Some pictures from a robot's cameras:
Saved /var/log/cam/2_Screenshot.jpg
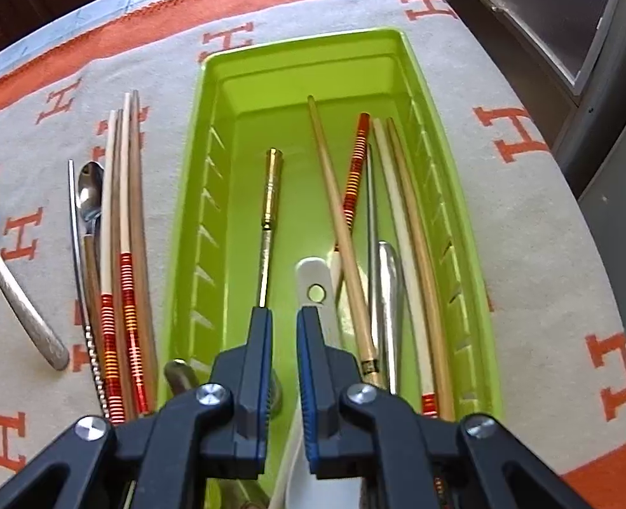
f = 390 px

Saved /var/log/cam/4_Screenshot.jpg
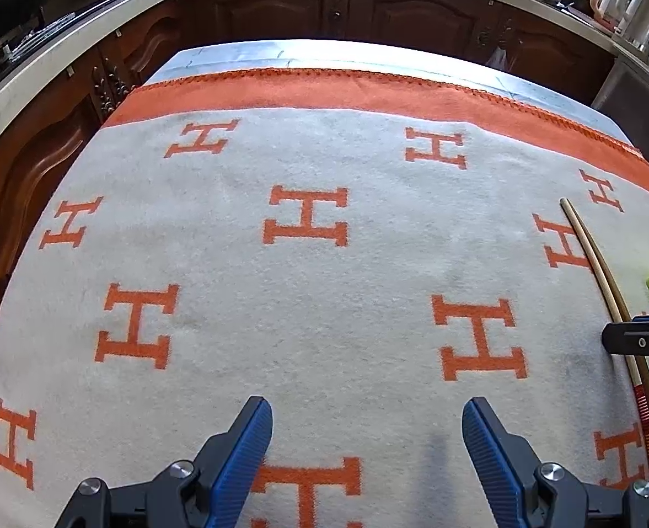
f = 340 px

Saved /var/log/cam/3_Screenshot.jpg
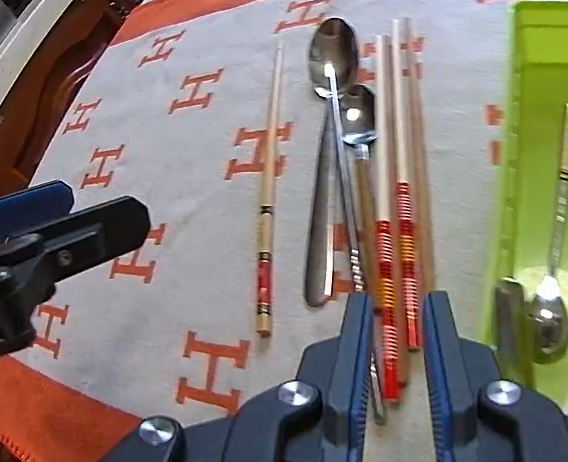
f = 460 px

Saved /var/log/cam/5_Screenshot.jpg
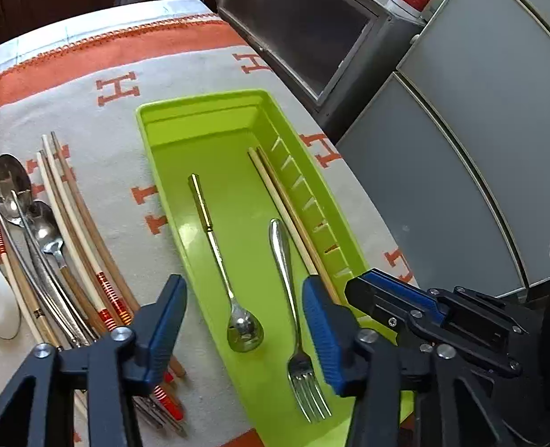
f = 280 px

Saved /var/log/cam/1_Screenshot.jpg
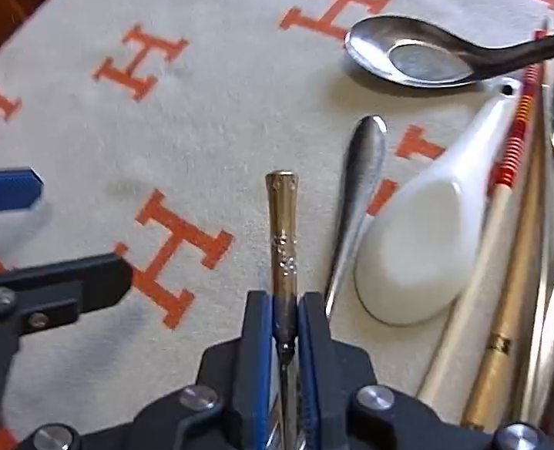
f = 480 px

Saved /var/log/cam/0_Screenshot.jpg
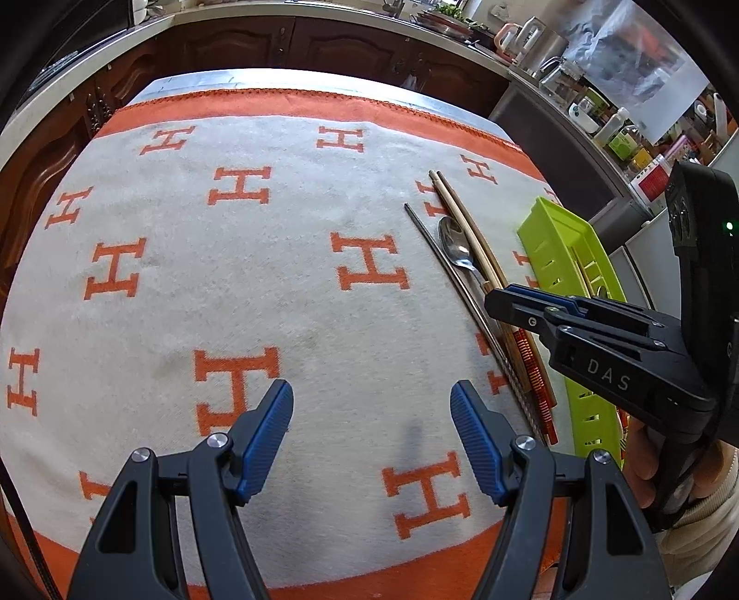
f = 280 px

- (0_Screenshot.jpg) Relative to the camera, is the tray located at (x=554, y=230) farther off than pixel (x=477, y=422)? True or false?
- True
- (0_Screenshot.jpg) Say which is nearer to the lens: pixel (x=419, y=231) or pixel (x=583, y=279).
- Should be pixel (x=419, y=231).
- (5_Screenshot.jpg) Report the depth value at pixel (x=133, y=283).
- Its depth is about 17.3 centimetres.
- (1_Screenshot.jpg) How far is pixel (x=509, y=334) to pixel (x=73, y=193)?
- I get 19.7 centimetres.
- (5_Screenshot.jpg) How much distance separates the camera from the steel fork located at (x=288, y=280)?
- That's 21.0 centimetres.
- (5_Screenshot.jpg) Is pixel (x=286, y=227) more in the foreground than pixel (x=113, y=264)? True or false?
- False
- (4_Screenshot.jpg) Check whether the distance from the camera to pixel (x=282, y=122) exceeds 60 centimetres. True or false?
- False
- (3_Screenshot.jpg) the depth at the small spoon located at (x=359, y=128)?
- Roughly 26.7 centimetres from the viewpoint.
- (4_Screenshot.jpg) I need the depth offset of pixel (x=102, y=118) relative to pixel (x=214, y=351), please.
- By about 23.7 centimetres.
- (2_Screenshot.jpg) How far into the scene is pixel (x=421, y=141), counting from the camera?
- It's roughly 18.1 centimetres from the lens.
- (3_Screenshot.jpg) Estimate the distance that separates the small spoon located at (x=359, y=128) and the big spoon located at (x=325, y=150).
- 2.5 centimetres
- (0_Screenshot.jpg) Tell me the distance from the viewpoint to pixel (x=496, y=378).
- 17.5 centimetres from the camera.
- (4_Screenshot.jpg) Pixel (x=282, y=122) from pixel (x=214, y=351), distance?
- My estimate is 17.9 centimetres.
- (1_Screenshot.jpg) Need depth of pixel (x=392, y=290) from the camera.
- It's about 15.7 centimetres away.
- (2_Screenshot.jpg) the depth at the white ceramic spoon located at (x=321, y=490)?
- About 13.5 centimetres from the camera.
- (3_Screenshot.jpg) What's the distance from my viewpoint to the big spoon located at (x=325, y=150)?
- About 27.8 centimetres from the camera.
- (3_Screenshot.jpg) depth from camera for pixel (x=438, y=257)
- Looks like 21.5 centimetres.
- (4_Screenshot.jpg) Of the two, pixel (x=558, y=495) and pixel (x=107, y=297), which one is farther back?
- Pixel (x=107, y=297) sits farther back.
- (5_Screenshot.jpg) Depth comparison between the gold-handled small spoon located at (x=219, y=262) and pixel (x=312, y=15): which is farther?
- Pixel (x=312, y=15), it's more distant.
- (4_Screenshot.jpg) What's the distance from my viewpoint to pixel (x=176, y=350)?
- Maybe 14.5 centimetres.
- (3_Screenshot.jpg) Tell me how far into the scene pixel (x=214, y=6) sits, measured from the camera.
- Approximately 44.9 centimetres.
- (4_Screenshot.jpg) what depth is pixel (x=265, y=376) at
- The depth is 14.0 centimetres.
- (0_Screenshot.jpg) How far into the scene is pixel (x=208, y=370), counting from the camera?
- 12.6 centimetres, roughly.
